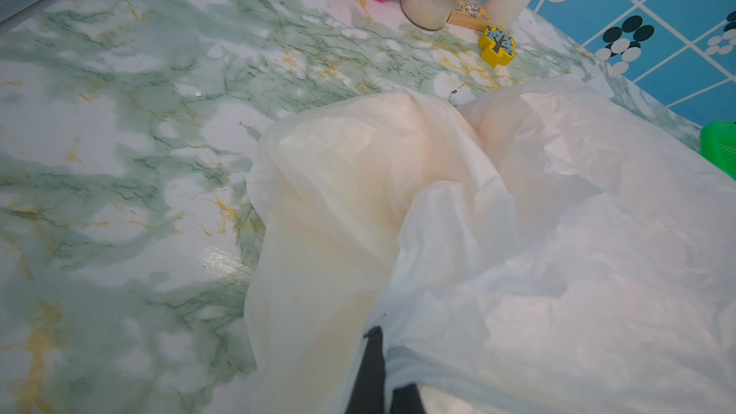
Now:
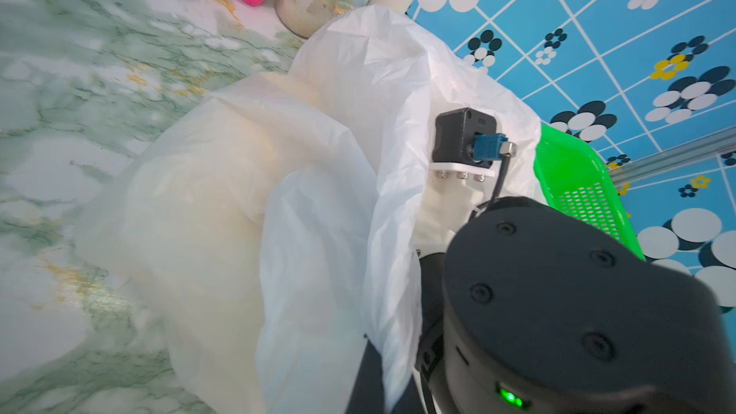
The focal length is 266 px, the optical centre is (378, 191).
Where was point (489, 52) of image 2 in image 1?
[632, 43]
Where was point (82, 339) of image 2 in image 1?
[233, 268]
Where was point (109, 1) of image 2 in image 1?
[276, 0]
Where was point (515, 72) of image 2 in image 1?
[672, 66]
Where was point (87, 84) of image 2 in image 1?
[256, 63]
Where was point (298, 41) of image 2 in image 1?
[418, 32]
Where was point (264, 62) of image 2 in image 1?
[388, 50]
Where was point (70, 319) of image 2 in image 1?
[227, 249]
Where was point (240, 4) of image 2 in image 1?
[370, 0]
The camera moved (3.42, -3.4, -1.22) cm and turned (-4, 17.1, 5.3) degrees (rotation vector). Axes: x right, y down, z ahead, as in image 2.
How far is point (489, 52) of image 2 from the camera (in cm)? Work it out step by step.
Same point in image 1: (632, 43)
Lens distortion: small, but non-square pixels can throw off triangulation
Depth by eye ≈ 55.3 cm
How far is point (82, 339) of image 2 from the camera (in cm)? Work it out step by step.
Same point in image 1: (233, 268)
Lens distortion: small, but non-square pixels can throw off triangulation
Depth by eye ≈ 15.7 cm
